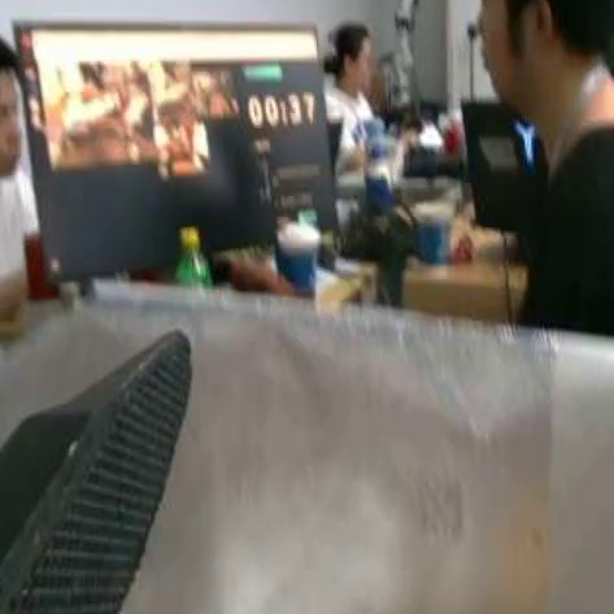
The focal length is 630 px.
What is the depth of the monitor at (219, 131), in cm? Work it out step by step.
Real size ≈ 58.2 cm
Opposite edges: (30, 153), (325, 119)
Size in pixels = √((325 − 30)² + (153 − 119)²) = 297 px
Depth = focal length × real size ÷ size in pixels = 630 × 58.2 ÷ 297 = 123.5 cm
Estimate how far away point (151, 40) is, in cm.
119.6
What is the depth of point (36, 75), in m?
1.09
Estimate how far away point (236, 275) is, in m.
1.33
